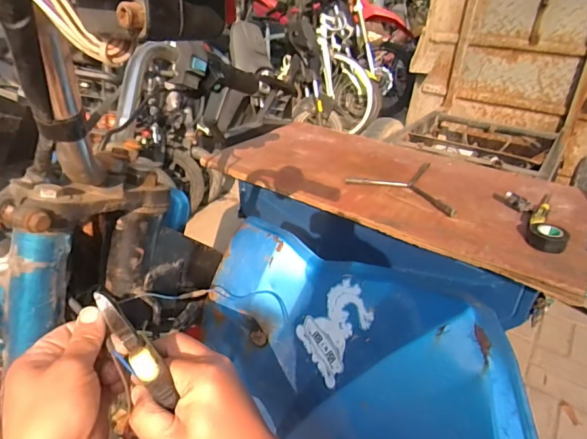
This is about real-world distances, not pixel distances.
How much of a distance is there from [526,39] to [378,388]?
1.85 m

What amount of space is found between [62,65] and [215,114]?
2.545 ft

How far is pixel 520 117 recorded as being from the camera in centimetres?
175.9

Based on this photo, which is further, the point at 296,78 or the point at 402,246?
the point at 296,78

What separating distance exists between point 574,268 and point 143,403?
2.036ft

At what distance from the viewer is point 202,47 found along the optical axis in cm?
57.1

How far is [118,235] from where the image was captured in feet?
1.26

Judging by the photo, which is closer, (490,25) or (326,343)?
(326,343)

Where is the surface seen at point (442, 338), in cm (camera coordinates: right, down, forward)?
(11.7, 9.4, 32.0)

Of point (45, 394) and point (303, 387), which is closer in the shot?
point (45, 394)

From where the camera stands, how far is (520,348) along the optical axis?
4.107 feet

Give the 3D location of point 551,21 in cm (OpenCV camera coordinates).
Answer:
(104.6, -80.5, 163.9)

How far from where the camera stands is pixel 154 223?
15.61 inches

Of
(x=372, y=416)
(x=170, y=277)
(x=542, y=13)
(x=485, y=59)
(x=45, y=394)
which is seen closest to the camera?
(x=45, y=394)

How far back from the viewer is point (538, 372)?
1141 mm

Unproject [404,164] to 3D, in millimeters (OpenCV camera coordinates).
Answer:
(258, -129, 949)

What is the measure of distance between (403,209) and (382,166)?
0.675ft

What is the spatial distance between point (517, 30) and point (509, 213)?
135.8cm

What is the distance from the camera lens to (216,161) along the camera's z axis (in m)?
0.96

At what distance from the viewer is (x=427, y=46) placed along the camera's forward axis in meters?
1.90

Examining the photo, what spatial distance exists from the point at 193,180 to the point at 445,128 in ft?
3.91

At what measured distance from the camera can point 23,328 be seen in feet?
1.05

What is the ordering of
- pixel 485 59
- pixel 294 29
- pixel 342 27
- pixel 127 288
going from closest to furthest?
pixel 127 288, pixel 485 59, pixel 294 29, pixel 342 27
